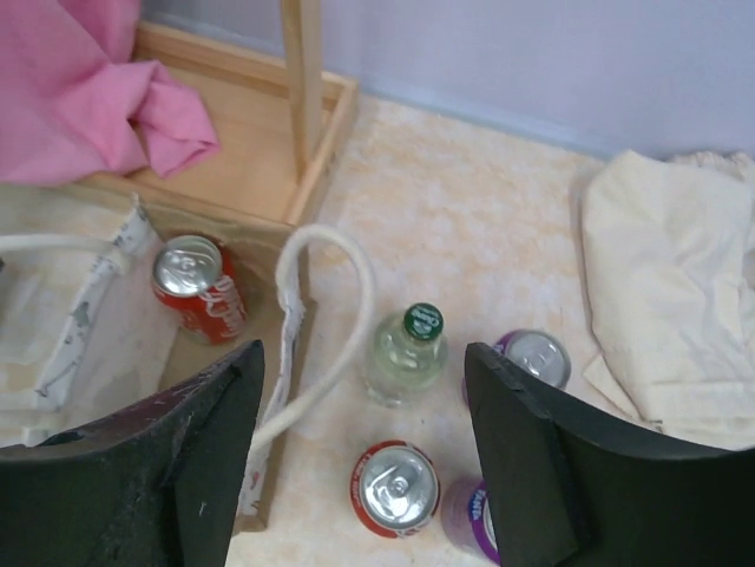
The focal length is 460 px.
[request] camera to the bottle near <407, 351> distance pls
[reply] 33.2cm.
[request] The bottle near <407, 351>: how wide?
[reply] 6.4cm.
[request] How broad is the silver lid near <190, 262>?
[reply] 5.2cm.
